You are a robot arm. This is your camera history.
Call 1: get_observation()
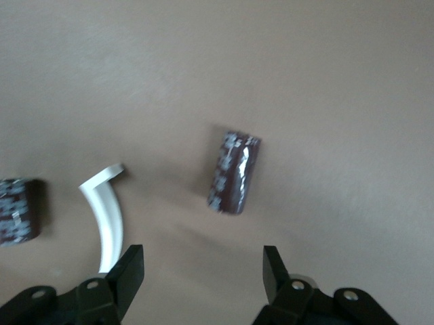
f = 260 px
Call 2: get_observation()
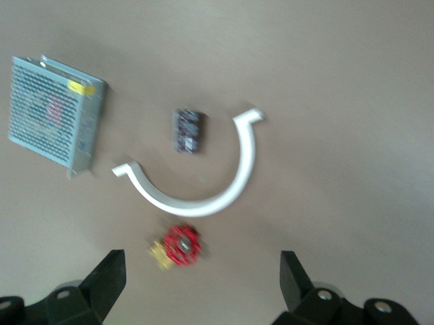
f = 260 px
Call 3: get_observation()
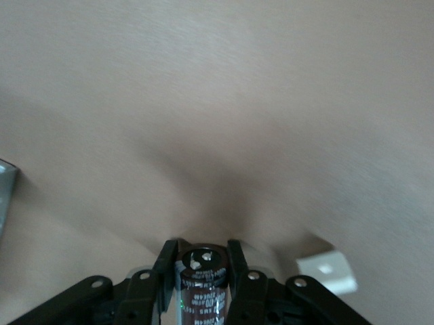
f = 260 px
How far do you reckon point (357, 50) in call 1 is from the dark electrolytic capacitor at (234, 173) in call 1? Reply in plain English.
My estimate is 5.7 in.

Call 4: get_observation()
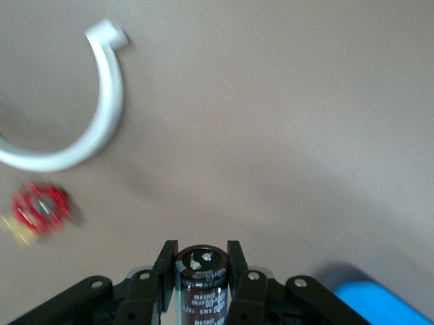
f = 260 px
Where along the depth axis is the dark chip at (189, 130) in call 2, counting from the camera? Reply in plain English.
Depth: 11.6 in.

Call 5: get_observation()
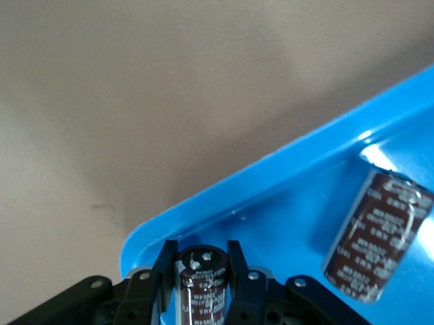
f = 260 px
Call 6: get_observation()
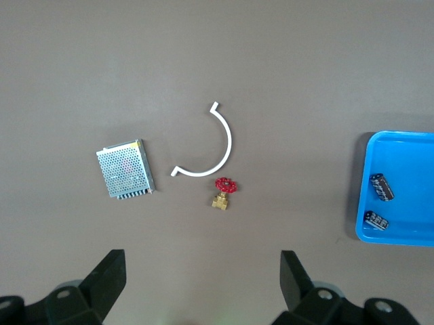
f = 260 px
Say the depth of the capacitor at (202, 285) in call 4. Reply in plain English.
5.2 in, roughly.

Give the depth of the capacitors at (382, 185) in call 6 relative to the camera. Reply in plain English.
Around 23.4 in.

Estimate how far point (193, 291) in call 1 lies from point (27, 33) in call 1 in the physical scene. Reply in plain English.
My estimate is 9.8 in.

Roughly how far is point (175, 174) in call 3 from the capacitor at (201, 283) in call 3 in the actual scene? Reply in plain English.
Just about 2.3 in.

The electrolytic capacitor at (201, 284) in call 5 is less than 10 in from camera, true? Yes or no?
Yes.

